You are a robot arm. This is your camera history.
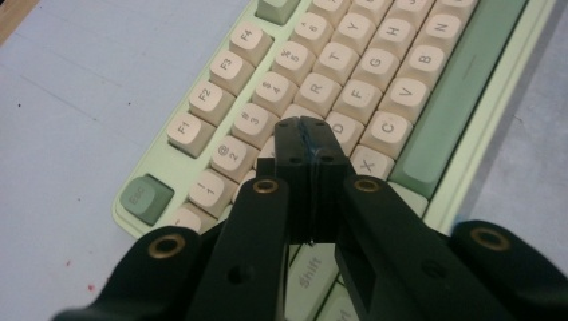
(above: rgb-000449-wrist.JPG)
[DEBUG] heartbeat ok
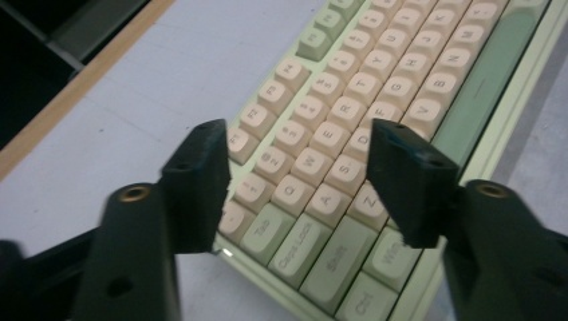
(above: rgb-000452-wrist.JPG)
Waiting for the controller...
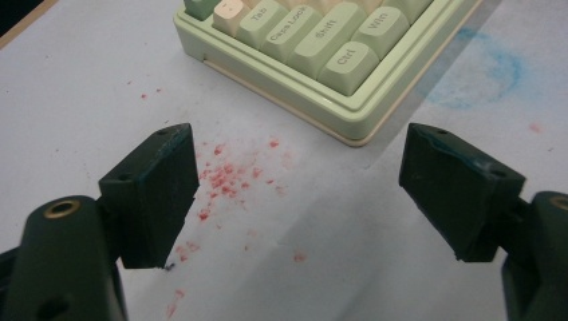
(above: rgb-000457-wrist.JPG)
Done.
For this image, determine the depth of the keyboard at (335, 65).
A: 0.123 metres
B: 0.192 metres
A
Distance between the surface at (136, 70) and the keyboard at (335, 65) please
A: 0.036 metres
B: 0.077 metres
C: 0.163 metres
C
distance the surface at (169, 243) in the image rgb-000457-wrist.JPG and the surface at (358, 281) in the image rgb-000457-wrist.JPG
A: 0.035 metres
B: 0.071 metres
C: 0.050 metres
B
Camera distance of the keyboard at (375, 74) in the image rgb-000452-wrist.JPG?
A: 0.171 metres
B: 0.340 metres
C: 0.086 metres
A
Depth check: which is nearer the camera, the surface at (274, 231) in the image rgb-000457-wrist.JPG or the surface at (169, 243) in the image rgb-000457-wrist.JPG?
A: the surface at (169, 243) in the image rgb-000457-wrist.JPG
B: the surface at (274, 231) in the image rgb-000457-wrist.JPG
A
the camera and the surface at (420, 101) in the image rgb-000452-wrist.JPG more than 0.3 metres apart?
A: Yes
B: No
B
